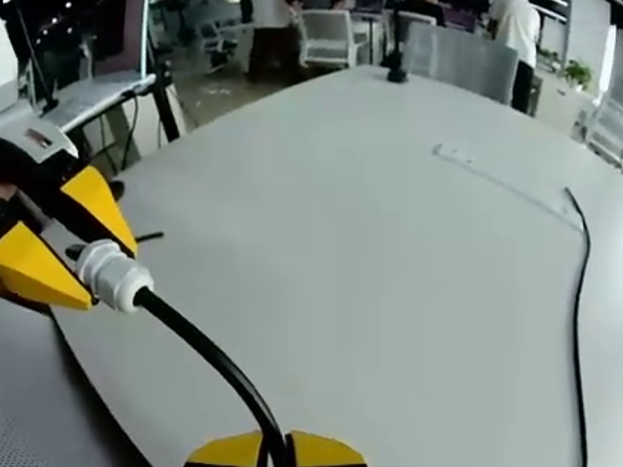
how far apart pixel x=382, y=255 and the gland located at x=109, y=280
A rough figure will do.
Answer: 277 mm
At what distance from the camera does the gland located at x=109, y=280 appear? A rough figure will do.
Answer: 90 mm
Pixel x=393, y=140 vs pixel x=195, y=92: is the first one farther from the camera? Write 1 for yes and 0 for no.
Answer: 0
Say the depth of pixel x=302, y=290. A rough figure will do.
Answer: 292 mm
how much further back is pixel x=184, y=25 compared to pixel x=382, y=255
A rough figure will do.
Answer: 3468 mm
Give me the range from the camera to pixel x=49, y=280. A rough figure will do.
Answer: 80 mm
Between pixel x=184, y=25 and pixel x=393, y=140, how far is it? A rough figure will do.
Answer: 4938 mm
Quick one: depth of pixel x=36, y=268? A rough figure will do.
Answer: 78 mm
